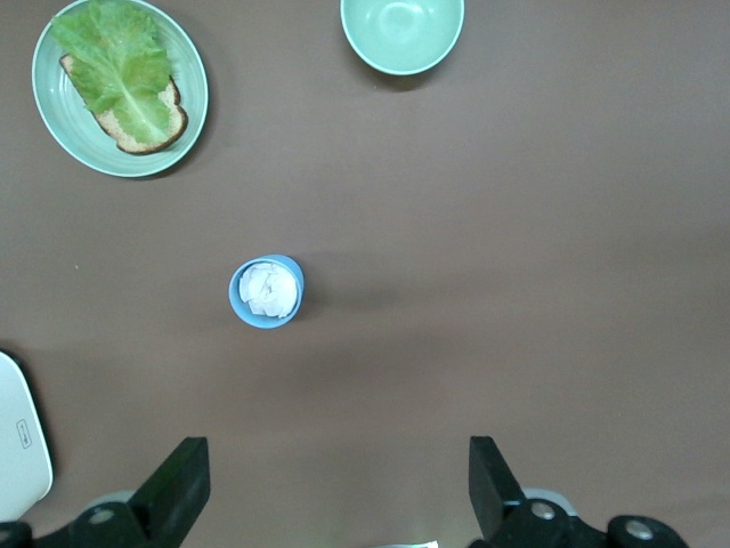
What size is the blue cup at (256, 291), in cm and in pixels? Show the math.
Real span ~ 8.2 cm
Opposite edges: (229, 291), (302, 291)
Apparent span = 302 - 229 = 73 px
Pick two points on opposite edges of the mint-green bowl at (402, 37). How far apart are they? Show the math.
Real span ~ 12.3 cm
Opposite edges: (347, 37), (457, 37)
Apparent span = 457 - 347 = 110 px
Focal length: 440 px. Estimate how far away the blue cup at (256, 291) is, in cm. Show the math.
Distance from the camera = focal length * real span / apparent span = 440 * 8.2 / 73 = 49.4 cm
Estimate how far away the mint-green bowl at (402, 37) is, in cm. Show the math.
Distance from the camera = focal length * real span / apparent span = 440 * 12.3 / 110 = 49.2 cm
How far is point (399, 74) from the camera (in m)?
0.494
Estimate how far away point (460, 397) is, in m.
0.625
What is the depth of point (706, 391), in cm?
63.6
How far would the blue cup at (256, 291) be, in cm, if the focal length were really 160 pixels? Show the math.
Distance from the camera = focal length * real span / apparent span = 160 * 8.2 / 73 = 18.0 cm
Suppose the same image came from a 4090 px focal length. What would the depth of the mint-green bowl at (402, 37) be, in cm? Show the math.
Distance from the camera = focal length * real span / apparent span = 4090 * 12.3 / 110 = 457.3 cm
